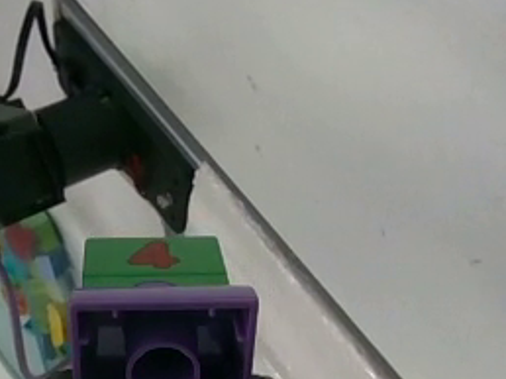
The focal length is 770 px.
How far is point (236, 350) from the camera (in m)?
0.137
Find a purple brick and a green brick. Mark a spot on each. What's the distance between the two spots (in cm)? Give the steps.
Purple brick: at (161, 354), depth ≈ 14.3 cm
Green brick: at (179, 260), depth ≈ 14.9 cm
Gap in the image plane ≈ 1.8 cm
Depth gap = 14.9 - 14.3 = 0.6 cm
Distance = sqrt(gap in the image plane^2 + depth gap^2) = sqrt(1.8^2 + 0.6^2) = 1.9 cm
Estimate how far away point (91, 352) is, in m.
0.136
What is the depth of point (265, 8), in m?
0.380
